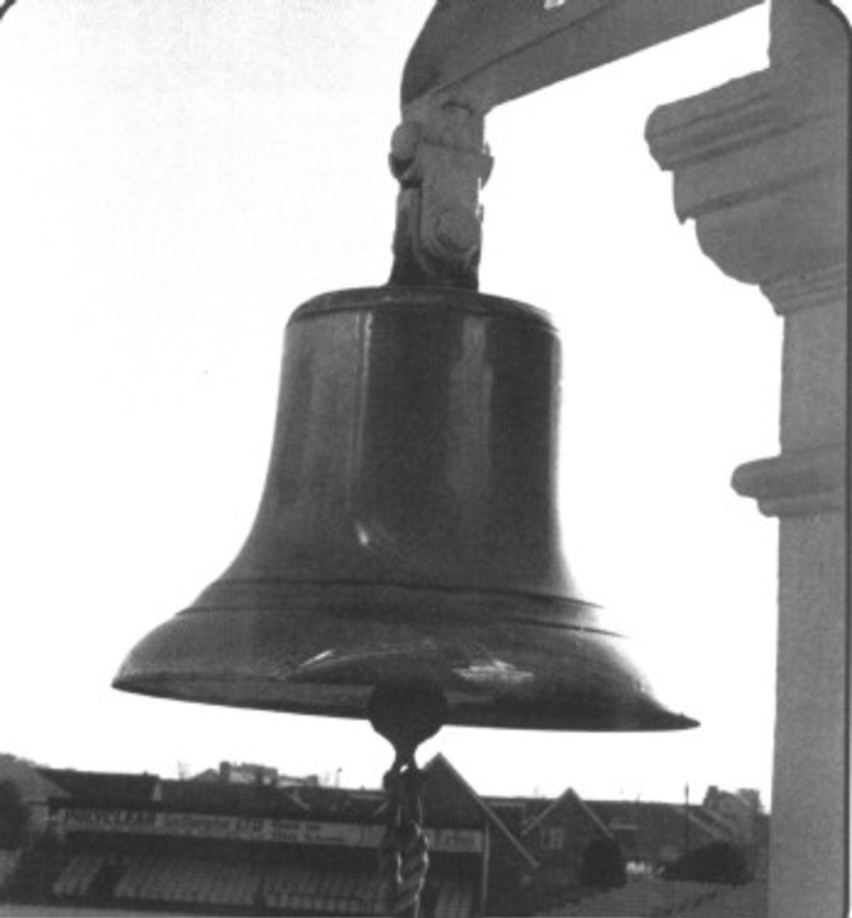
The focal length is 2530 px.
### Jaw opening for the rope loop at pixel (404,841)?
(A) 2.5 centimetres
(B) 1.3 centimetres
A

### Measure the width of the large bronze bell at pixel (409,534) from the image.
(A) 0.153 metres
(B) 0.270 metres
B

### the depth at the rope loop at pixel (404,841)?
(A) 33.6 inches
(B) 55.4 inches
B

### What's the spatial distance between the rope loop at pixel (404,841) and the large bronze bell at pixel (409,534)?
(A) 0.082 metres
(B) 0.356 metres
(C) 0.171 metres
C

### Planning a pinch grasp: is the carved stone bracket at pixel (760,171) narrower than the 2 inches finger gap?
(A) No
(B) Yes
A

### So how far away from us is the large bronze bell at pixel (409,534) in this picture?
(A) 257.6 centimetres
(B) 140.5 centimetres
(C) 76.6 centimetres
B

